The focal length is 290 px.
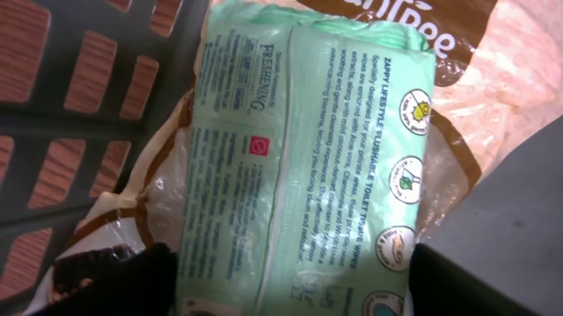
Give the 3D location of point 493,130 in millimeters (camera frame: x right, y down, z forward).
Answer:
(81, -11, 108)

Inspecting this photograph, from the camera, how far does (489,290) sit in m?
0.064

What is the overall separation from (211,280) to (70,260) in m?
0.080

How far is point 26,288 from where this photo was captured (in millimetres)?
104

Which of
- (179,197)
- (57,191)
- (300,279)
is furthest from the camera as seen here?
(179,197)

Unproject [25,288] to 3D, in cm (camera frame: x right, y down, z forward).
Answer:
(-9.4, 4.7, 10.3)

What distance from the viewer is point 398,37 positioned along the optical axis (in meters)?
0.078

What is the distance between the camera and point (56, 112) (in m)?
0.086

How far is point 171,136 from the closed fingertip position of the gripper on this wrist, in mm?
67

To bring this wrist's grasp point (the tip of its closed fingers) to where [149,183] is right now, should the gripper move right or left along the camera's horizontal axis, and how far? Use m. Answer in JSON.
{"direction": "left", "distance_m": 0.056}

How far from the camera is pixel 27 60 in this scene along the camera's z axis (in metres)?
0.073

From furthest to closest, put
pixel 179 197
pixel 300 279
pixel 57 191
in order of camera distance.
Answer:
pixel 179 197 → pixel 57 191 → pixel 300 279

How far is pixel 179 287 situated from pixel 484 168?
0.372 feet

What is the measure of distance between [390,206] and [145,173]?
0.324ft

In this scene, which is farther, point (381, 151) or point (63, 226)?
point (63, 226)

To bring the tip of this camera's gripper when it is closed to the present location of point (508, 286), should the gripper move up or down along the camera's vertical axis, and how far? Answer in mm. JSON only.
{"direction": "down", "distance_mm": 25}

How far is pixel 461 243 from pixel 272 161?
0.350 ft

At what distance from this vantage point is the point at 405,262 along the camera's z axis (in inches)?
2.93

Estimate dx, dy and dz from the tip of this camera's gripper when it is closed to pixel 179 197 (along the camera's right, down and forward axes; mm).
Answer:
(-43, -17, 26)

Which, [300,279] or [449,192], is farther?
[449,192]

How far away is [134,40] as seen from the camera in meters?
0.101

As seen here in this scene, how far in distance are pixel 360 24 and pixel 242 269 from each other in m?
0.074

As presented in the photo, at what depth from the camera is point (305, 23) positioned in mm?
78

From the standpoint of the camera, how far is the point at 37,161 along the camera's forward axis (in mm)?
88

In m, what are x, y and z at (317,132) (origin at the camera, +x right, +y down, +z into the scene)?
(0.009, -0.007, 0.075)

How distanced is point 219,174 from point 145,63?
0.064 meters

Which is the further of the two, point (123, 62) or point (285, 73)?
point (123, 62)
